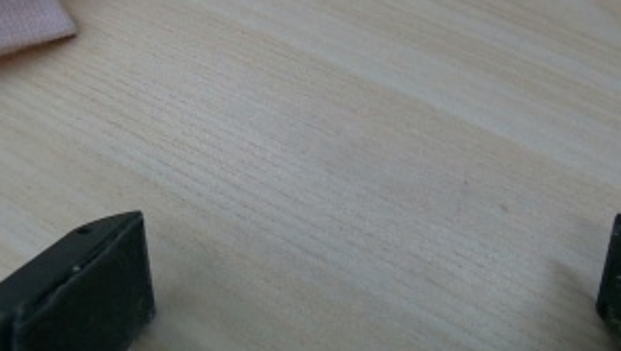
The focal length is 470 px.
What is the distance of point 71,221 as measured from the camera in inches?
4.50

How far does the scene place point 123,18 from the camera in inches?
5.73

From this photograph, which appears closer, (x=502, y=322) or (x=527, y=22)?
(x=502, y=322)

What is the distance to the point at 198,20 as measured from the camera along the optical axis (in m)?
0.144

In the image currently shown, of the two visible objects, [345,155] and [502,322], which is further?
[345,155]

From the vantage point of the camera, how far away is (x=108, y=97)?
13.1 cm

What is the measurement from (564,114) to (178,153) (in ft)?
0.341

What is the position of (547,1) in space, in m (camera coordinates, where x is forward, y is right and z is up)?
(0.144, 0.074, 0.054)

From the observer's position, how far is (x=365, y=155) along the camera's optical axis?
120mm

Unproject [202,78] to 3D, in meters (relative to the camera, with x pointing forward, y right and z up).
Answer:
(0.134, -0.030, 0.027)

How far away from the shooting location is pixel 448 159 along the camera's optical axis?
11.9 cm

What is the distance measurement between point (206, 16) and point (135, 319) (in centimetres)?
9.7

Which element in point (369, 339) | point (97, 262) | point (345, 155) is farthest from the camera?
point (345, 155)

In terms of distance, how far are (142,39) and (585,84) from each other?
5.06 inches

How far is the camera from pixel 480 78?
0.131 metres

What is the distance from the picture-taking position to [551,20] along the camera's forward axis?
0.461ft

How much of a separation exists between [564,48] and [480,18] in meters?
0.026

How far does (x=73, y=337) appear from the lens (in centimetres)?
6.5

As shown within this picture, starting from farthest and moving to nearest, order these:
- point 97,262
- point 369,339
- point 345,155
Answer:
point 345,155
point 369,339
point 97,262

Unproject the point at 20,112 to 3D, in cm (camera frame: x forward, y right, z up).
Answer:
(13.0, -7.8, 1.7)

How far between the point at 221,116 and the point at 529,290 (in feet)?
0.290

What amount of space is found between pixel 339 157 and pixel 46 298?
0.248 ft
